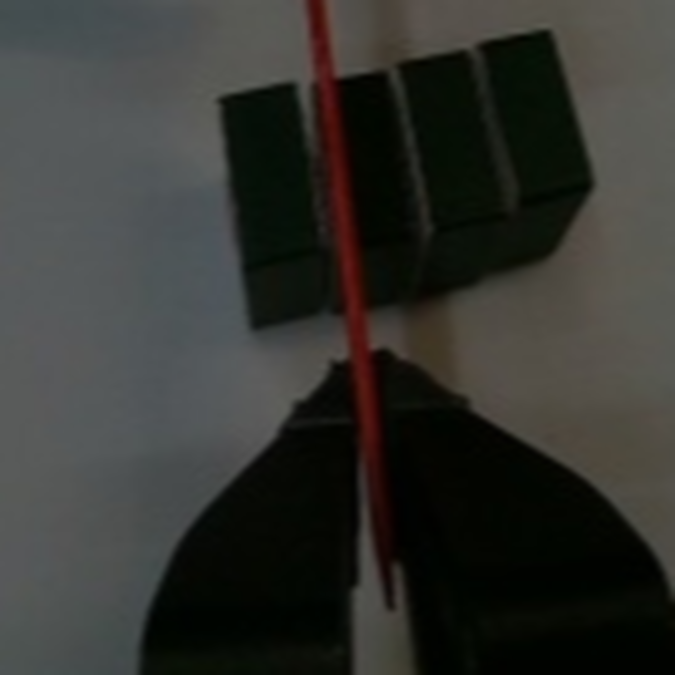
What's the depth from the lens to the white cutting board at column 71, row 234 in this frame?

8.2 inches.

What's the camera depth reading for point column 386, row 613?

7.2 inches.

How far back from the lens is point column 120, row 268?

8.1 inches.

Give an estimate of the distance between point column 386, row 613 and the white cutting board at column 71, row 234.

4.5 inches.

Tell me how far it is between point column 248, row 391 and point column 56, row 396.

1.9 inches.

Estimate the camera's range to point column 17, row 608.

7.2 inches.

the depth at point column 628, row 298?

7.9 inches.

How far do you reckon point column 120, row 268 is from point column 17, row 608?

2.7 inches.

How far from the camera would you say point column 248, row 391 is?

7.7 inches.

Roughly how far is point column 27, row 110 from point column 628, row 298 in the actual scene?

6.9 inches.

